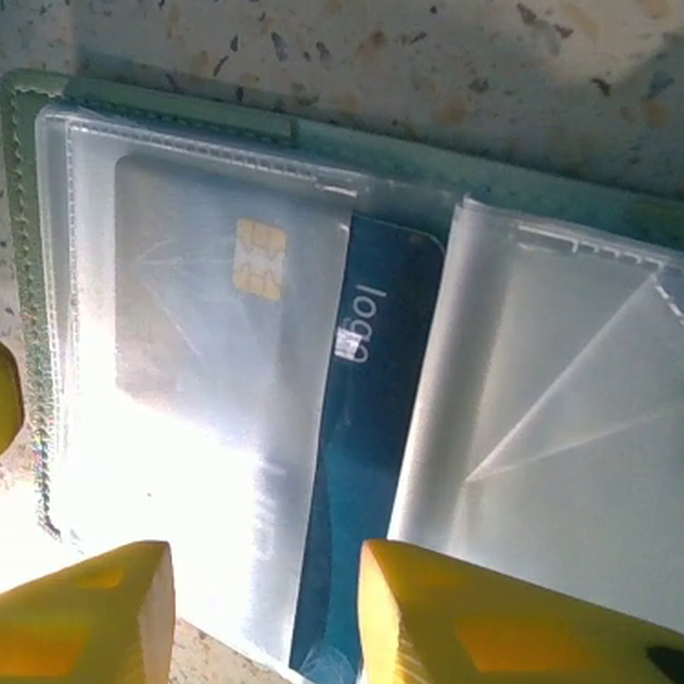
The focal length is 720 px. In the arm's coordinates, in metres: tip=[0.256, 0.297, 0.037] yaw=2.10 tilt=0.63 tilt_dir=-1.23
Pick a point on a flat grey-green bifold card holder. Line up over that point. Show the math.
Flat grey-green bifold card holder: at (24, 229)
Where the gripper would land: (341, 503)
Error right in the picture ≈ -0.076 m
Error up in the picture ≈ 0.032 m
Picture right, in the arm's axes = (cos(yaw), sin(yaw)) = (cos(2.10), sin(2.10)) = (-0.505, 0.863)
Picture up, in the arm's axes = (-sin(yaw), cos(yaw)) = (-0.863, -0.505)
Move = error right × picture right + error up × picture up = -0.076 × (-0.505, 0.863) + 0.032 × (-0.863, -0.505) = (0.011, -0.082) m
New position = tip + move = (0.256, 0.297) + (0.011, -0.082) = (0.267, 0.215) m
Distance to move = √(0.011² + (-0.082)²) = 0.083 m
Lined up already (within 0.02 m)? 0.083 ≥ 0.02, so no
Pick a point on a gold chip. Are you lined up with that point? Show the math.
Gold chip: at (258, 258)
Where the gripper would land: (341, 503)
Error right in the picture ≈ -0.015 m
Error up in the picture ≈ 0.036 m
Picture right, in the arm's axes = (cos(yaw), sin(yaw)) = (cos(2.10), sin(2.10)) = (-0.505, 0.863)
Picture up, in the arm's axes = (-sin(yaw), cos(yaw)) = (-0.863, -0.505)
Move = error right × picture right + error up × picture up = -0.015 × (-0.505, 0.863) + 0.036 × (-0.863, -0.505) = (-0.023, -0.031) m
New position = tip + move = (0.256, 0.297) + (-0.023, -0.031) = (0.233, 0.266) m
Distance to move = √((-0.023)² + (-0.031)²) = 0.039 m
Lined up (within 0.02 m)? 0.039 ≥ 0.02, so no
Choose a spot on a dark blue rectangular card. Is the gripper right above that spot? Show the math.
Dark blue rectangular card: at (384, 395)
Where the gripper would land: (341, 503)
Error right in the picture ≈ 0.006 m
Error up in the picture ≈ 0.021 m
Picture right, in the arm's axes = (cos(yaw), sin(yaw)) = (cos(2.10), sin(2.10)) = (-0.505, 0.863)
Picture up, in the arm's axes = (-sin(yaw), cos(yaw)) = (-0.863, -0.505)
Move = error right × picture right + error up × picture up = 0.006 × (-0.505, 0.863) + 0.021 × (-0.863, -0.505) = (-0.021, -0.005) m
New position = tip + move = (0.256, 0.297) + (-0.021, -0.005) = (0.235, 0.292) m
Distance to move = √((-0.021)² + (-0.005)²) = 0.022 m
Lined up (within 0.02 m)? 0.022 ≥ 0.02, so no
